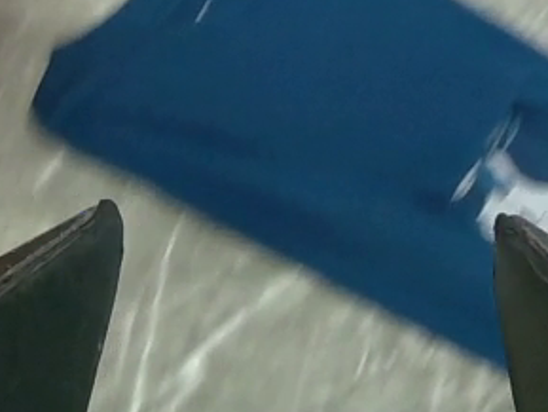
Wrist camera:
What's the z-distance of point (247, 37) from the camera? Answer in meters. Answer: 0.470 meters
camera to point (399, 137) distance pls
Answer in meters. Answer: 0.485 meters
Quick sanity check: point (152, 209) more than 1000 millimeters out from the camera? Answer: nope
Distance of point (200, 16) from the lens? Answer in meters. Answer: 0.464 meters
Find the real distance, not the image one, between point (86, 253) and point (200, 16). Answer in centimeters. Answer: 35.6 centimeters
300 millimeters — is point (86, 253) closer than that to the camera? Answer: yep
